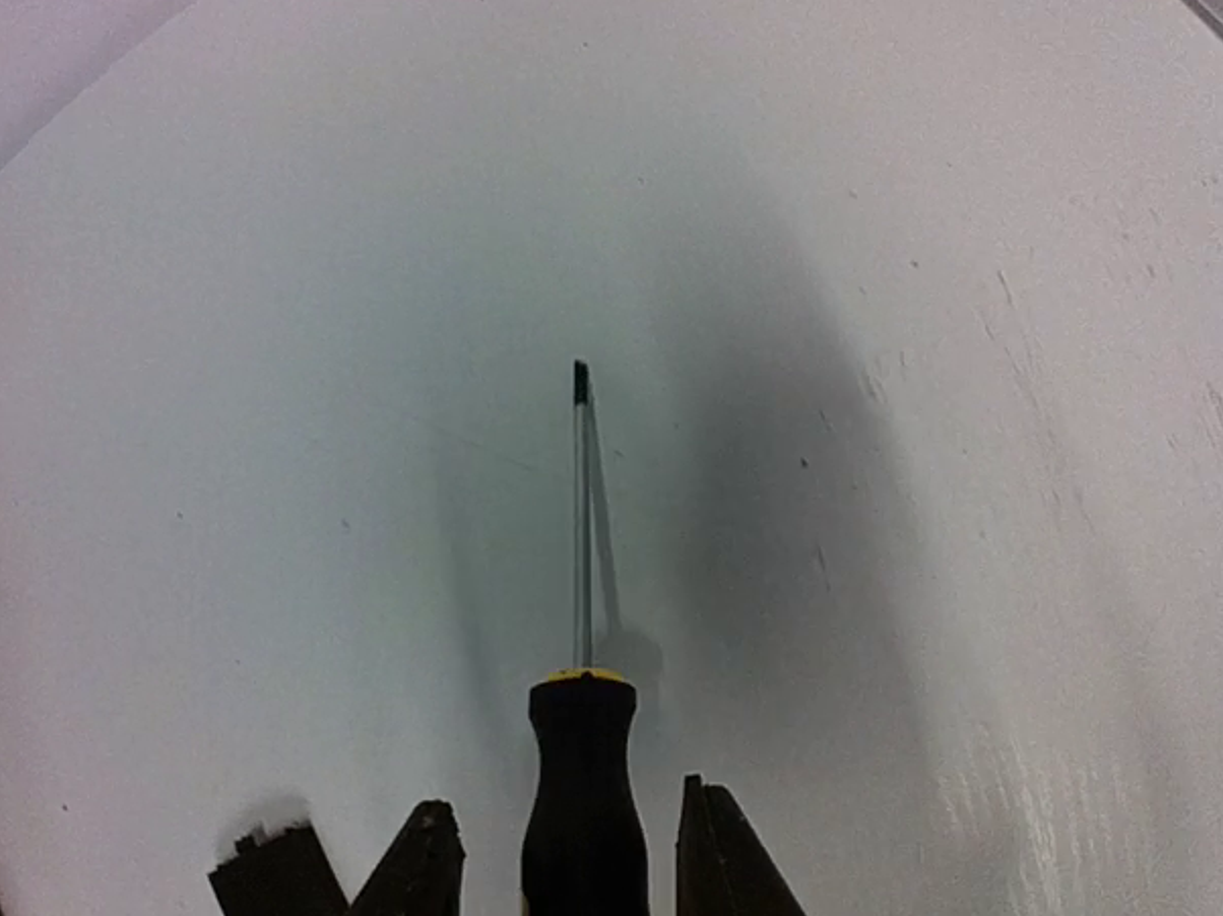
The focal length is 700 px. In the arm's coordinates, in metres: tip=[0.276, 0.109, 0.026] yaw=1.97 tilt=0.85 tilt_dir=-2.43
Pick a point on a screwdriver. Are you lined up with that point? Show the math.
Screwdriver: at (582, 778)
Where the gripper would land if lowered straight down: (562, 830)
Gap right in the image ≈ 0.004 m
Gap up in the image ≈ 0.008 m
Image right, in the arm's axes = (cos(yaw), sin(yaw)) = (cos(1.97), sin(1.97)) = (-0.389, 0.921)
Image up, in the arm's axes = (-sin(yaw), cos(yaw)) = (-0.921, -0.389)
Move = gap right × image right + gap up × image up = 0.004 × (-0.389, 0.921) + 0.008 × (-0.921, -0.389) = (-0.009, 0.001) m
Goal = tip + move = (0.276, 0.109) + (-0.009, 0.001) = (0.267, 0.110) m
Length of the move = √((-0.009)² + 0.001²) = 0.009 m
Lined up (within 0.02 m)? 0.009 < 0.02, so yes
